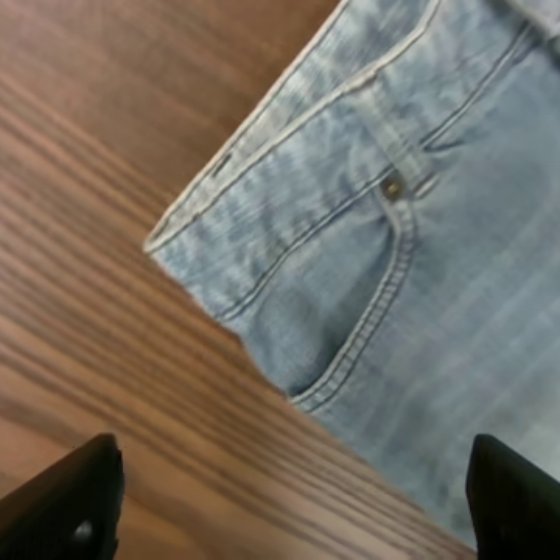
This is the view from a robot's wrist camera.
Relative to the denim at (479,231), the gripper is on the left.
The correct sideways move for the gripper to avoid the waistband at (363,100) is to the left.
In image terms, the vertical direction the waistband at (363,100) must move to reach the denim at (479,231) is down.
